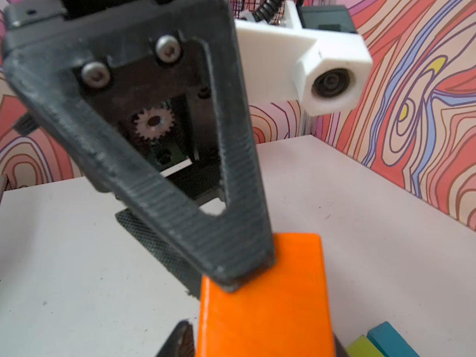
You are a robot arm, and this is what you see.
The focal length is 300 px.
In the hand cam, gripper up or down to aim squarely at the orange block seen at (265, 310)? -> Up
